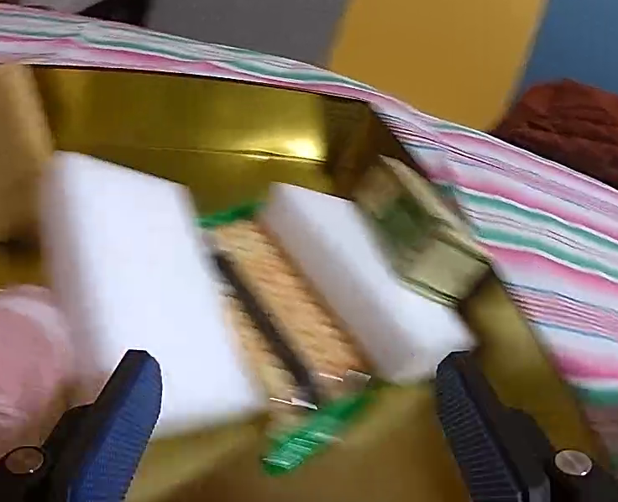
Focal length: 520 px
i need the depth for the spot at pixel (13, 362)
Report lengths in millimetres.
Approximately 127 mm.
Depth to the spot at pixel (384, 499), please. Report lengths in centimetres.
17.6 cm or so.
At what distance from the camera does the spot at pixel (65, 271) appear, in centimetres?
I'd estimate 14.7 cm.
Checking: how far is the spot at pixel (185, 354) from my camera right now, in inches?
Somewhere near 6.1 in.
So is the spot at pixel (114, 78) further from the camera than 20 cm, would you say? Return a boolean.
true
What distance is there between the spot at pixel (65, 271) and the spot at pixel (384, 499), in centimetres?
About 13.8 cm, straight-line.
